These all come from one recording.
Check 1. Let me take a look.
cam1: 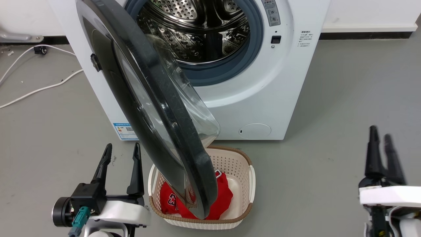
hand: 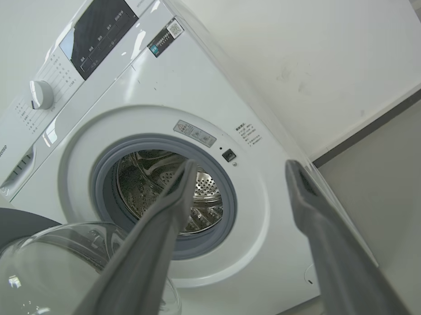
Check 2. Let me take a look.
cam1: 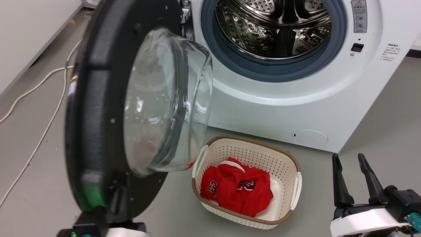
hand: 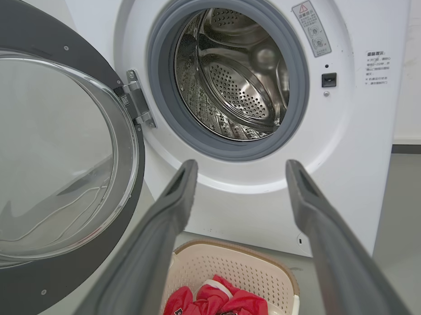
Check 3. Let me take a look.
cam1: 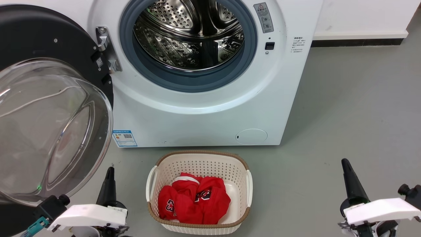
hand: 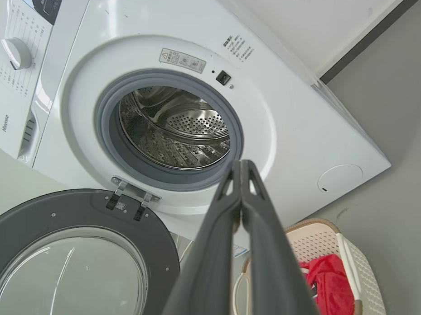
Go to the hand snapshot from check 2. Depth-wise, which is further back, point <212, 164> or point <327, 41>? point <212, 164>
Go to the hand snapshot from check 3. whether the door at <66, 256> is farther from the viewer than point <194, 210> no
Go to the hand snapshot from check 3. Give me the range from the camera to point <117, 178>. 0.645 metres
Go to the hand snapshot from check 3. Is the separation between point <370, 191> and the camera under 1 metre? yes
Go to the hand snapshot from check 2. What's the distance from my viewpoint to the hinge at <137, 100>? 0.538 metres
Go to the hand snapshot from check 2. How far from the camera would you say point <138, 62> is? 0.501 metres
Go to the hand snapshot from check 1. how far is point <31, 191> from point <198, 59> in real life 0.499 metres
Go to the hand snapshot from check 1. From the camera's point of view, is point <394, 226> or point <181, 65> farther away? point <394, 226>
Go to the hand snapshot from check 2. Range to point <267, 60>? 0.729 metres
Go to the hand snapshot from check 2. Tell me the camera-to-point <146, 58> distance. 0.488 metres
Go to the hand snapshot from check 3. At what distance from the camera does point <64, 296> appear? 0.501 metres
